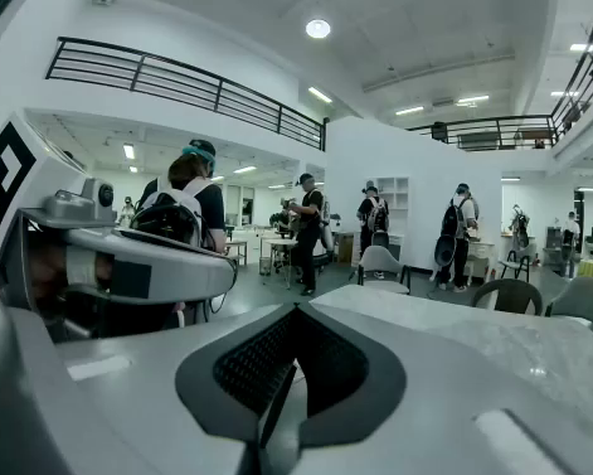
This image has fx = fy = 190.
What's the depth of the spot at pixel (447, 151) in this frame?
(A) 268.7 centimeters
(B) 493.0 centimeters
A
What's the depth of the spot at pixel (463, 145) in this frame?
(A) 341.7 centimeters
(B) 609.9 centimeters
A
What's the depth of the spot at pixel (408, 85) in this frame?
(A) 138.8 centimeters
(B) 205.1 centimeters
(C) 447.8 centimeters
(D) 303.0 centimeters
C
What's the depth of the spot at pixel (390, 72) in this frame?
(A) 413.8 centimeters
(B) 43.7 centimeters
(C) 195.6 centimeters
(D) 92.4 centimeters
A
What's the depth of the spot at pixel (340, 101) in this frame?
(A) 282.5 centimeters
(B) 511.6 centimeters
B
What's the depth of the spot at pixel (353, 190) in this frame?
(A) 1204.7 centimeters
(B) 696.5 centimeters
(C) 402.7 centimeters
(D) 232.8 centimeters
C
